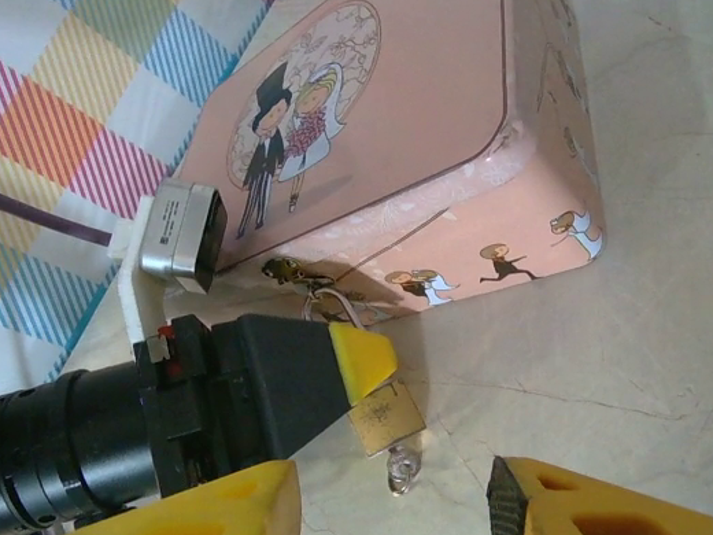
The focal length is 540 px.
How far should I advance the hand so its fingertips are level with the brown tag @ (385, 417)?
about 12.6 cm

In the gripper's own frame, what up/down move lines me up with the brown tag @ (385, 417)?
9.0 cm down

